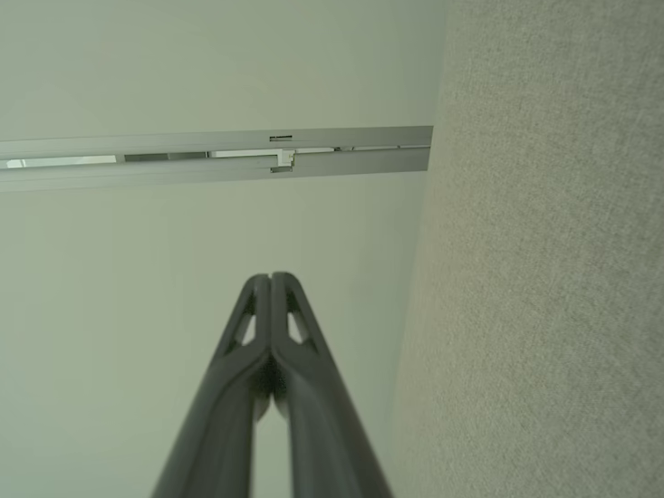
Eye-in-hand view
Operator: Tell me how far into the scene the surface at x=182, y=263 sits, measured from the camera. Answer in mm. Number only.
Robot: 600
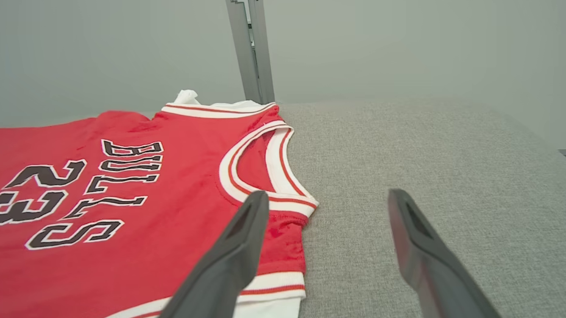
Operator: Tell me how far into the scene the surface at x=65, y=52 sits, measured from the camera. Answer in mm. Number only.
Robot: 722
